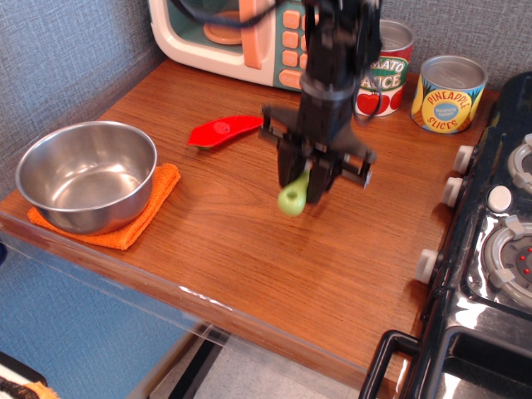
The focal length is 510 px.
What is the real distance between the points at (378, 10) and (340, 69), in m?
0.043
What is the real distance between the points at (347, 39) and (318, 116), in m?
0.060
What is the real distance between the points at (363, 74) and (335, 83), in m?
0.022
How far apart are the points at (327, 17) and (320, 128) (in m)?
0.078
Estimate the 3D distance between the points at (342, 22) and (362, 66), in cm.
3.7
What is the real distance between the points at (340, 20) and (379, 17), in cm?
3.9
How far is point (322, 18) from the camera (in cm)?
35.0
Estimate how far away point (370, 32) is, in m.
0.329
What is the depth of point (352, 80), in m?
0.362
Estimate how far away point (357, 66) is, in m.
0.336
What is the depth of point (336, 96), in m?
0.349
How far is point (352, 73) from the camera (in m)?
0.348
